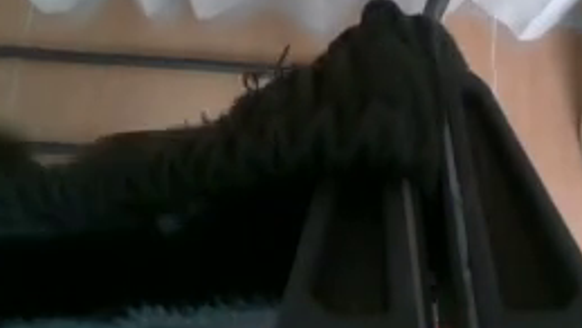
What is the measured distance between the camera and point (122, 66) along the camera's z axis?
1.319 meters

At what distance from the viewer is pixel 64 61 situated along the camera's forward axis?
4.327 feet

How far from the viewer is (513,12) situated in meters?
1.223

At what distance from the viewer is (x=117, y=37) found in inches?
52.32

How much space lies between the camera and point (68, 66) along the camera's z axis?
1323mm

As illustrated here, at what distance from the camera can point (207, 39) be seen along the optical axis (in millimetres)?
1324

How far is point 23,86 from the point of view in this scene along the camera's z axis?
1.319 metres

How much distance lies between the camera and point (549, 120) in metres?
1.283

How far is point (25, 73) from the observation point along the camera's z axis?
52.13 inches
